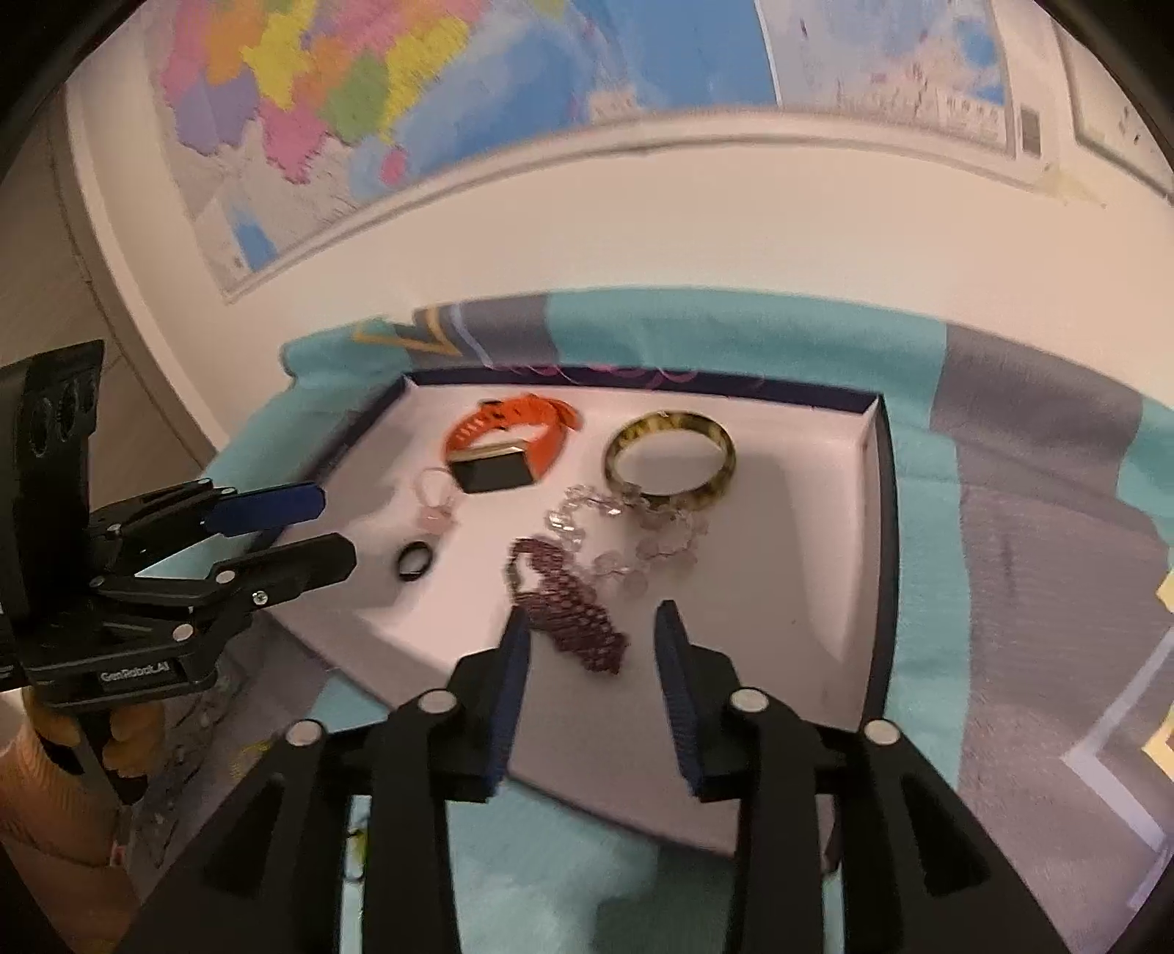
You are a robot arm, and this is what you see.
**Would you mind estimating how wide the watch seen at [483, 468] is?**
~62 mm

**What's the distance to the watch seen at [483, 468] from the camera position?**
~211 mm

